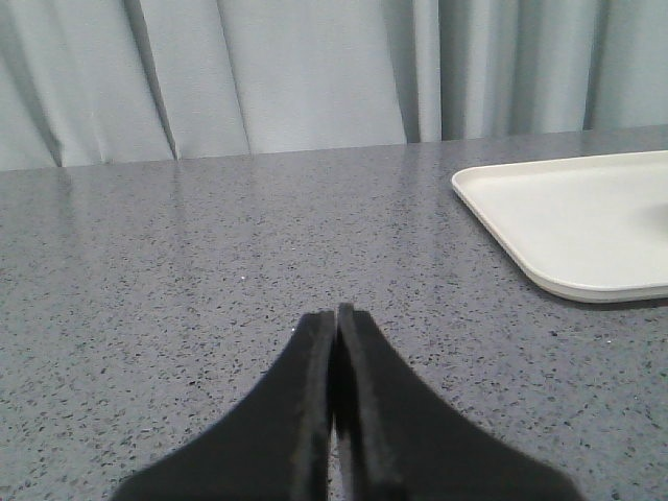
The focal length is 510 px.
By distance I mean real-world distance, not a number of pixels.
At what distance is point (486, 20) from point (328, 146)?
8.57 inches

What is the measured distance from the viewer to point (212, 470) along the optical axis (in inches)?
2.31

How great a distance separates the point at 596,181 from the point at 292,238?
0.264 meters

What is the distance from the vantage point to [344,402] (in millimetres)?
96

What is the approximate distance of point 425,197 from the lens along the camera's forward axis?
43.7 cm

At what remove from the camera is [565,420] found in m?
0.202

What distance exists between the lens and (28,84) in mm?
570

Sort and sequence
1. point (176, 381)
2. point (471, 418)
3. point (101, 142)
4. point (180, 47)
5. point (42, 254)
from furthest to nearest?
point (101, 142), point (180, 47), point (42, 254), point (176, 381), point (471, 418)

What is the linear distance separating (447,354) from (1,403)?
0.676 feet

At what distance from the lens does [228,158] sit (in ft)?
1.979

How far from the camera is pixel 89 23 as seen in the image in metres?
0.533

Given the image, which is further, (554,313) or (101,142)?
(101,142)

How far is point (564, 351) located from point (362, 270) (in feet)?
0.418

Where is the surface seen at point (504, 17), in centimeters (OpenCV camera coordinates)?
(18.3, -22.7, 55.7)

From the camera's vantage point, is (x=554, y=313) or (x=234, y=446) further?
(x=554, y=313)

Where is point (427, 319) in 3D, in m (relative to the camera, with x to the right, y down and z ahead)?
(0.049, 0.049, 0.270)

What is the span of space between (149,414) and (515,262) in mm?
225

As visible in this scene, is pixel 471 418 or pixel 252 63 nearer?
pixel 471 418

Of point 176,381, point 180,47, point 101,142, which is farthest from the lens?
point 101,142

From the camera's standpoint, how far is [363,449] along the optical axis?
70 millimetres

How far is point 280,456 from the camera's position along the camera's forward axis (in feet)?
0.204

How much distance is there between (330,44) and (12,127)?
1.215 ft

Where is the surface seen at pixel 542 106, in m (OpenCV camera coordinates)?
(0.245, -0.142, 0.609)
